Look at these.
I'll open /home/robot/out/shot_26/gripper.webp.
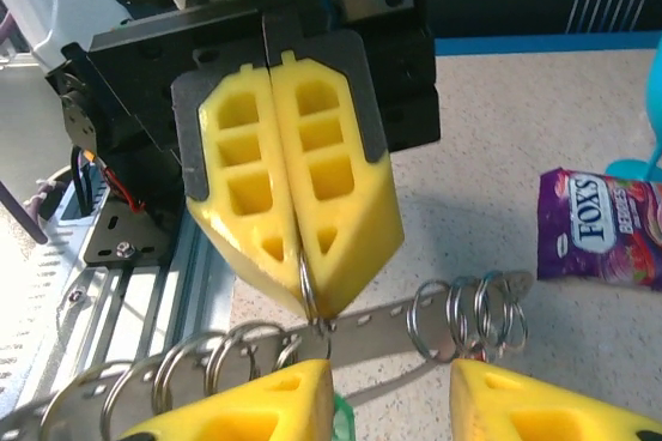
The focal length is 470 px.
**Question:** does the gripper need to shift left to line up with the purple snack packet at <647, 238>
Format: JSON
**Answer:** {"result": false}

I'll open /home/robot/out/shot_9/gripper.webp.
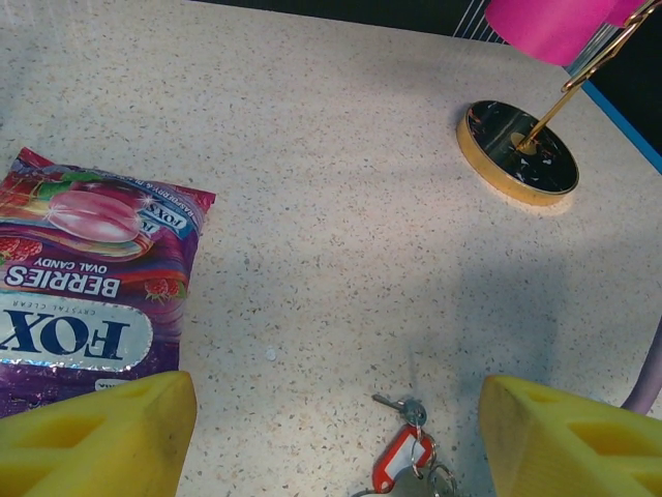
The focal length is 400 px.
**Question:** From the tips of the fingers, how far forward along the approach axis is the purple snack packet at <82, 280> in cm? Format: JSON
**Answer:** {"result_cm": 11.8}

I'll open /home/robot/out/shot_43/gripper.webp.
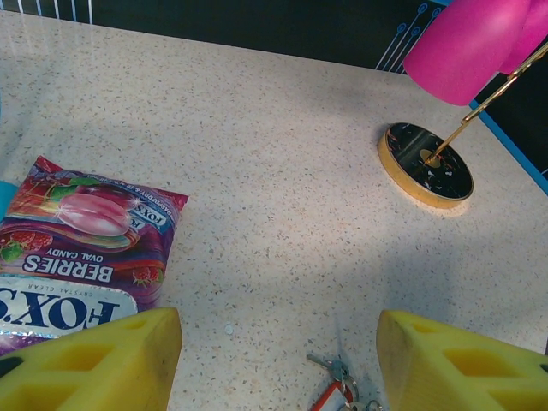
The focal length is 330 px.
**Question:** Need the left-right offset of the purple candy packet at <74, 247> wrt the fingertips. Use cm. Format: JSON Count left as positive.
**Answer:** {"left_cm": 14.6}

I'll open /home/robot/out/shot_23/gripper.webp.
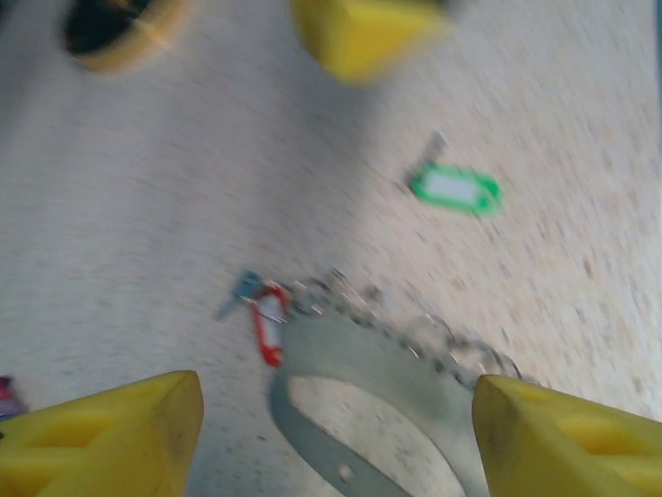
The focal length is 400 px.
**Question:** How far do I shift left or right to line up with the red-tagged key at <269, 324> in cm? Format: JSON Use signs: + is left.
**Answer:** {"left_cm": 4.1}

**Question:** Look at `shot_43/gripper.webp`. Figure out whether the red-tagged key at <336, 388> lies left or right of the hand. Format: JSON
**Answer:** {"result": "right"}

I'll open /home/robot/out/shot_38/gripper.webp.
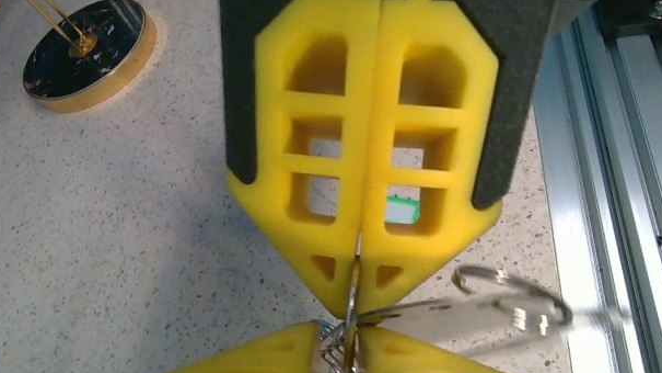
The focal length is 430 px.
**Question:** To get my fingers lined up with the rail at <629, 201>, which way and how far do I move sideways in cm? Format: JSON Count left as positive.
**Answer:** {"left_cm": -17.8}

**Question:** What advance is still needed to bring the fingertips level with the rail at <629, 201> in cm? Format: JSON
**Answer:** {"result_cm": 16.3}

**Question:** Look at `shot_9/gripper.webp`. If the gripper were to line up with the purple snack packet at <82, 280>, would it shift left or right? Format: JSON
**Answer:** {"result": "left"}

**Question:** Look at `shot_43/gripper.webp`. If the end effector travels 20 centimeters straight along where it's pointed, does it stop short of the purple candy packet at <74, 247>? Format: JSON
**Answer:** {"result": false}

